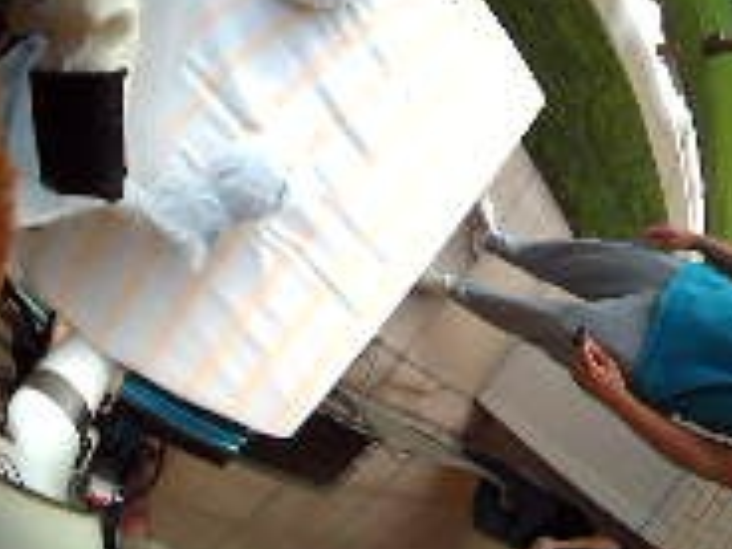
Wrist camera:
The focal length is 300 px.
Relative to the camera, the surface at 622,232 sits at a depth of 186.6 cm.
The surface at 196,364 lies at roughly 35.6 cm from the camera.
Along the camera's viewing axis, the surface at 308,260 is 36.6 cm out.
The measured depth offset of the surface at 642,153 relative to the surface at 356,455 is 83.2 cm.
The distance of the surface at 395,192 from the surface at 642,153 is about 278.5 cm.
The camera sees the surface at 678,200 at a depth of 225.3 cm.
